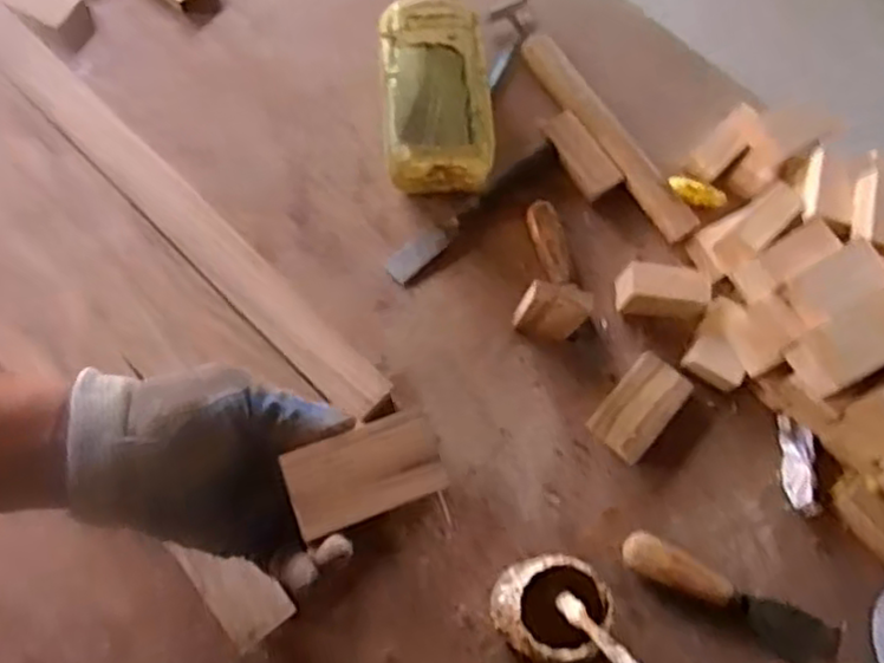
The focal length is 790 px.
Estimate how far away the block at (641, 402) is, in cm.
64.4
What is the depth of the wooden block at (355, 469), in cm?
41.4
